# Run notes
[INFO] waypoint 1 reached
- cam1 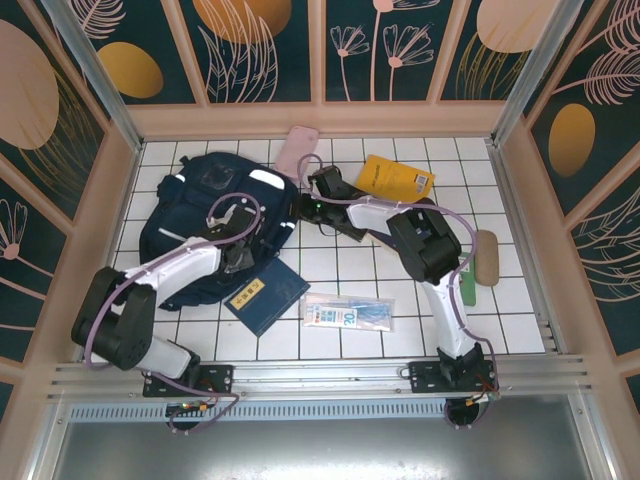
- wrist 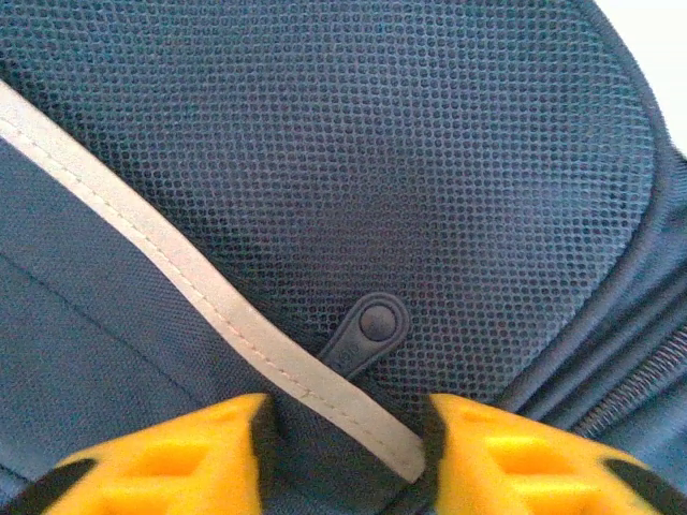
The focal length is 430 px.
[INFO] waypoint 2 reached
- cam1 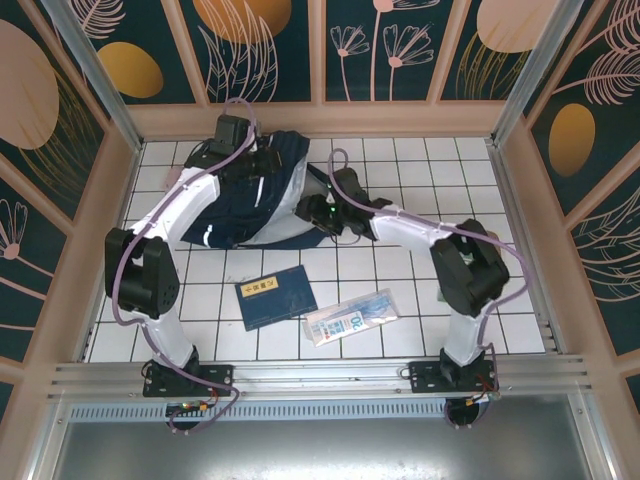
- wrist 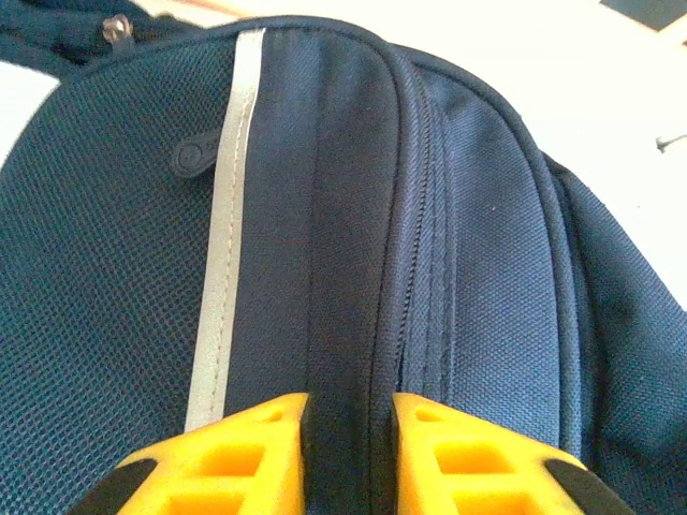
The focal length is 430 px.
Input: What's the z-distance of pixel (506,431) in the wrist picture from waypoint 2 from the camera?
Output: Approximately 73 mm.
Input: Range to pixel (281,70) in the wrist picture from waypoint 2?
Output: Approximately 119 mm.
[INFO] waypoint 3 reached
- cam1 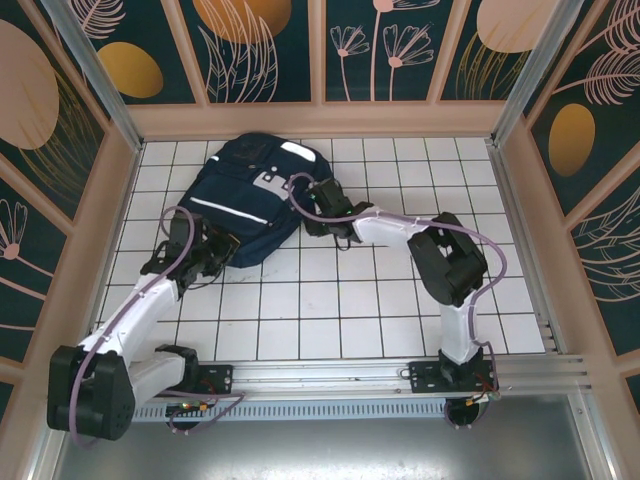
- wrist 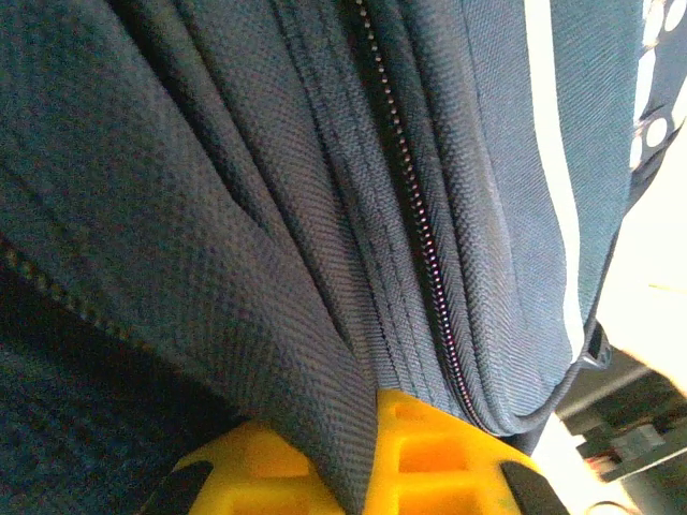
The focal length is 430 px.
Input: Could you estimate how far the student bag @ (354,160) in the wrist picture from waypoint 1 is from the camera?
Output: Approximately 91 mm.
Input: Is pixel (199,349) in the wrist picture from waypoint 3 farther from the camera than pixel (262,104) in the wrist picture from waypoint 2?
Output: No.
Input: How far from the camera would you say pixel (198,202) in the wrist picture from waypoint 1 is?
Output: Approximately 92 mm.
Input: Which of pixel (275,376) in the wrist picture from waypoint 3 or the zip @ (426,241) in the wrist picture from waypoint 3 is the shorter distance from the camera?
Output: Pixel (275,376) in the wrist picture from waypoint 3.
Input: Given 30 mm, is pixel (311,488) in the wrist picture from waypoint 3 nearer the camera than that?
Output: No.
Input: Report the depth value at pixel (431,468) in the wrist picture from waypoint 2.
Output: Approximately 62 mm.
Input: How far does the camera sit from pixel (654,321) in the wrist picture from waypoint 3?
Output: Approximately 787 mm.
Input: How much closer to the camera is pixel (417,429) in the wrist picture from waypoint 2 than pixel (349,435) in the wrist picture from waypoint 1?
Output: 23 mm.
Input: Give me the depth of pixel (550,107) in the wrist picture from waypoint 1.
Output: Approximately 90 mm.
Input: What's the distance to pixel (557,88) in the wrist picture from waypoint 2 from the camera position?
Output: Approximately 485 mm.
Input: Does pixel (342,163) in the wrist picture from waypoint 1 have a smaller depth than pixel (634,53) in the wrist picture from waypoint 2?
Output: Yes.
